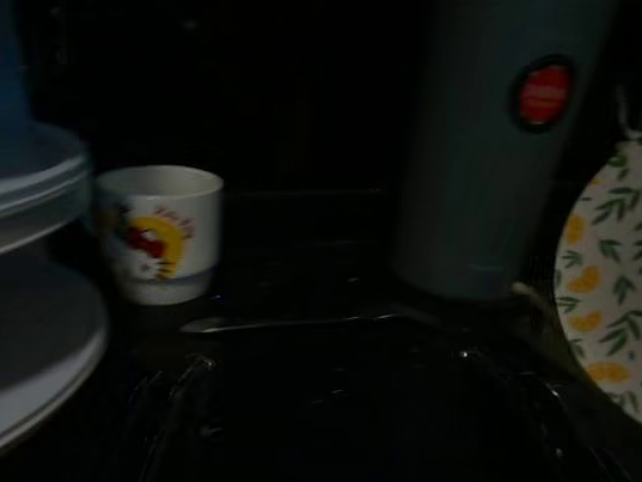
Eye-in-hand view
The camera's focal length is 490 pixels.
(1) in camera coordinates (x right, y down, z forward), what is the position of the small white cup? use centimeters.
Solution: (-9.0, -4.2, 30.2)
